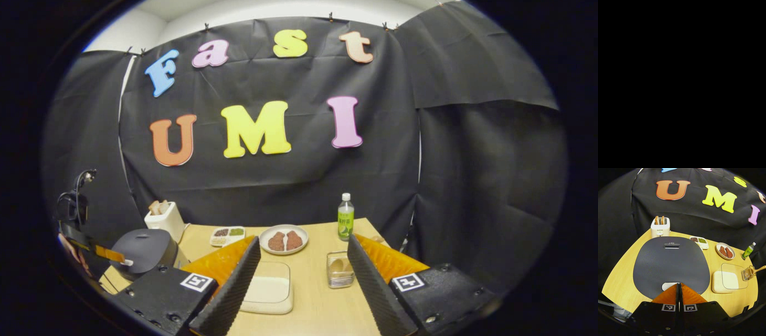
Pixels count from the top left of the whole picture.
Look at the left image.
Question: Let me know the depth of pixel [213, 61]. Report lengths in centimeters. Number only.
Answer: 76.4

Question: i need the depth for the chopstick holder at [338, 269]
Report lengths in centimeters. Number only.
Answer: 38.6

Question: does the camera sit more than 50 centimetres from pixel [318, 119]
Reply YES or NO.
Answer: YES

